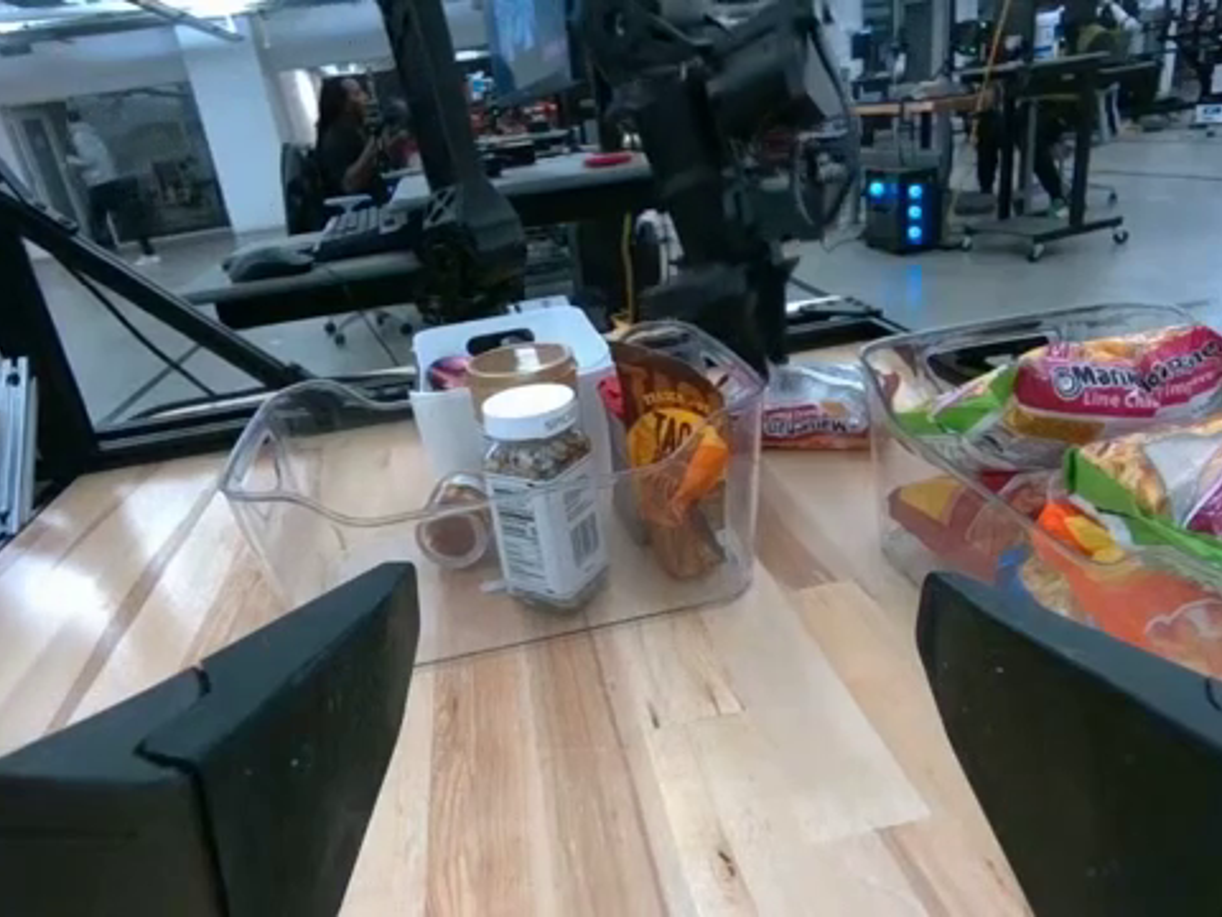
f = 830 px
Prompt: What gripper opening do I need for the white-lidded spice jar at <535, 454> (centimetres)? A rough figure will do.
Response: 5 centimetres

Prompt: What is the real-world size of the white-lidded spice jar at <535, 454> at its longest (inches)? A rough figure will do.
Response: 4 inches

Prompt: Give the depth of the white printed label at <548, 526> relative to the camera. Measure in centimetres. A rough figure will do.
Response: 39 centimetres

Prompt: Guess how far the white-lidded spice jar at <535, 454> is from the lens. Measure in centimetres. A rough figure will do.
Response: 39 centimetres

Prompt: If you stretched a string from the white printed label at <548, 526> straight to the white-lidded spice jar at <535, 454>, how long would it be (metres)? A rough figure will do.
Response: 0.03 metres

